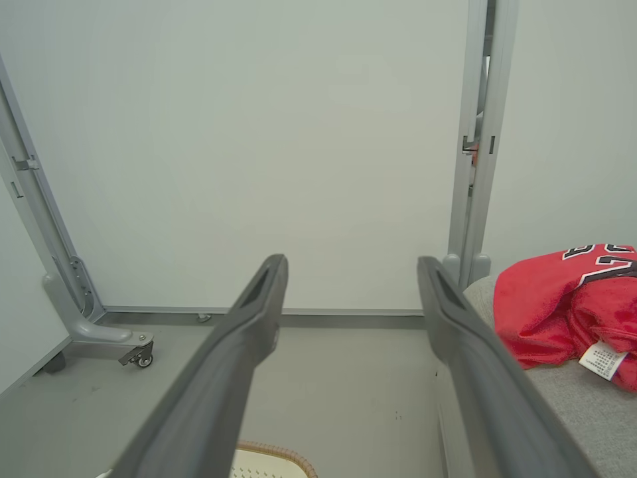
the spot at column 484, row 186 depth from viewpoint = 65.7 cm
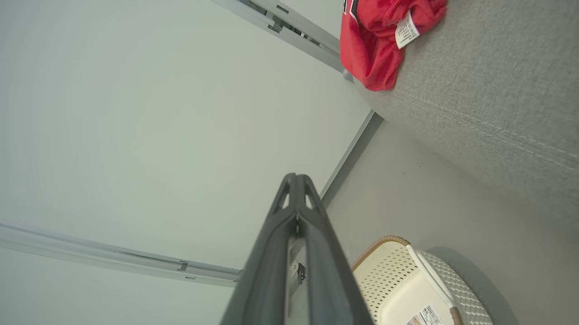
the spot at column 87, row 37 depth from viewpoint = 55.6 cm
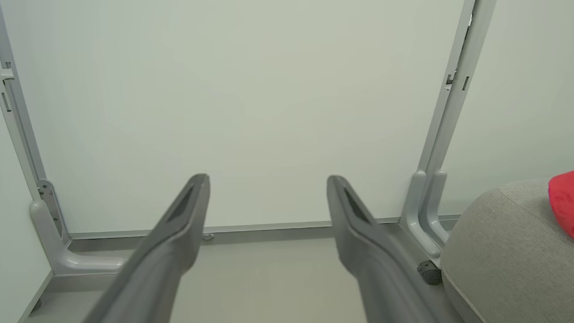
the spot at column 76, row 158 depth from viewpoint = 62.0 cm
